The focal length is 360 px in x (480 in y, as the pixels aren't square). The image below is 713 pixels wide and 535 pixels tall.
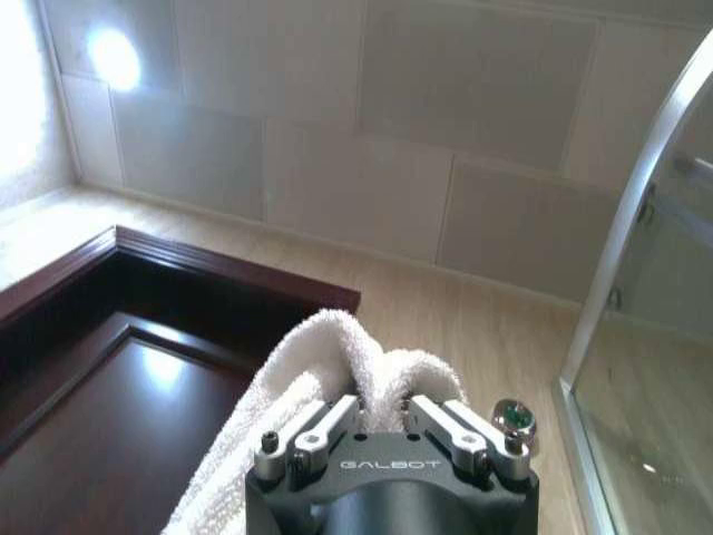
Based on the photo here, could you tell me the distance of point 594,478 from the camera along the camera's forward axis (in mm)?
650

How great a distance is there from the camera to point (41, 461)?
28.53 inches

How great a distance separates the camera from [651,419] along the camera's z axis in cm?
61.1

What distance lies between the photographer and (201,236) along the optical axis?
3.926ft

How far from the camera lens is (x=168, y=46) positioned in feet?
3.73

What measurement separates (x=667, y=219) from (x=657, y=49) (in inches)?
18.37

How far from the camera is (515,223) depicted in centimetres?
106.9

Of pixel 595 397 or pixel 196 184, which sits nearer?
pixel 595 397

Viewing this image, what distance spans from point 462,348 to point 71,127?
4.880ft

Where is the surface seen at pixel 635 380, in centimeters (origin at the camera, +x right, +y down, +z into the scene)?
(50.7, 14.8, 66.2)

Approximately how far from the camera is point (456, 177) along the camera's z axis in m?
1.07

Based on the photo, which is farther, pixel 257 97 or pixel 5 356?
pixel 257 97

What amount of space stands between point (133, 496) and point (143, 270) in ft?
1.76

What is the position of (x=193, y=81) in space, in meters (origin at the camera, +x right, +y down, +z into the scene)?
(-0.537, -0.462, 1.157)

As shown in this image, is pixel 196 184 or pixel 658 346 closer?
pixel 658 346

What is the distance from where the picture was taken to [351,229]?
3.937ft

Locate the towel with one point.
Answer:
(333, 357)

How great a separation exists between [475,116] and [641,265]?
0.50 m
